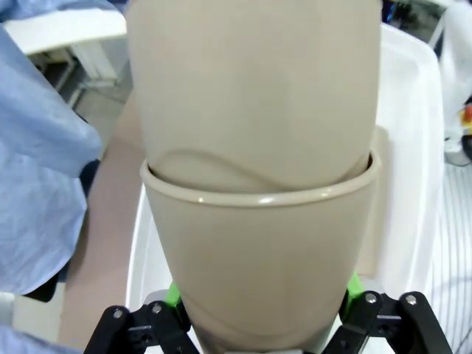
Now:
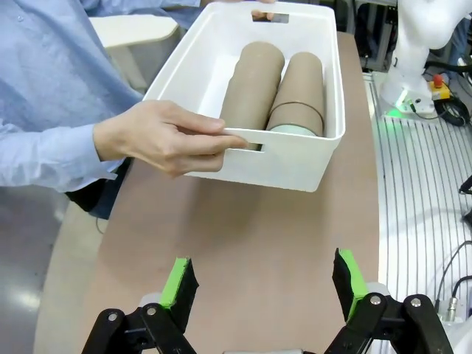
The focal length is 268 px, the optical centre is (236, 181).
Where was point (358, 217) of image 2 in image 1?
hidden
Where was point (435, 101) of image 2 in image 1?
[463, 137]
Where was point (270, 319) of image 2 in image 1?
out of view
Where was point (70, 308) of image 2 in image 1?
[42, 332]
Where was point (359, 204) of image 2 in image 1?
hidden
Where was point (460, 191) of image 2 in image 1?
out of view
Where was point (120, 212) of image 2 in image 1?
[70, 312]
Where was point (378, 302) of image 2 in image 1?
on the gripper
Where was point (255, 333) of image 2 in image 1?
out of view
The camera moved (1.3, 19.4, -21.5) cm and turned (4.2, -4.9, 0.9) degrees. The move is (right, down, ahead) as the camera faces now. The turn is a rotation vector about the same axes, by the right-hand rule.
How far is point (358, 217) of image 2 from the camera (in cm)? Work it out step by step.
Same point in image 1: hidden, so can't triangulate
Depth by eye ≈ 51.5 cm
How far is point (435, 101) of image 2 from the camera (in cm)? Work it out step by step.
Same point in image 1: (463, 137)
Lens distortion: too large to triangulate
Depth by eye ≈ 79.0 cm
